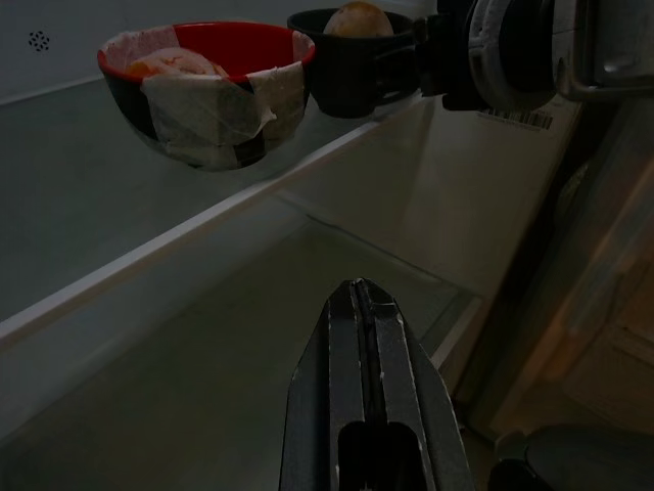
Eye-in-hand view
[request] Determine whether pixel (22, 465) is positioned at a distance of less than 0.15 metres from the camera.
A. No
B. Yes
[reply] A.
[request] What's the distance between pixel (198, 133) and pixel (22, 465)?
A. 0.304 metres
B. 0.690 metres
C. 1.038 metres
D. 0.458 metres
[reply] A.
[request] How far does the camera sit from pixel (376, 31)?
A. 0.613 metres
B. 0.304 metres
[reply] B.
[request] is pixel (198, 133) more distant from the lens than pixel (143, 326)
A. No
B. Yes
[reply] A.
[request] Could you estimate how far pixel (478, 409) is from the camera?
A. 0.214 metres
B. 0.350 metres
C. 0.572 metres
D. 0.937 metres
[reply] C.
[request] From where the camera is, is pixel (427, 183) the more distant one compared to pixel (296, 52)?
A. No
B. Yes
[reply] B.
[request] what's the real distance pixel (296, 52) to pixel (427, 183)
A. 0.104 metres
B. 0.051 metres
C. 0.212 metres
D. 0.025 metres
[reply] C.
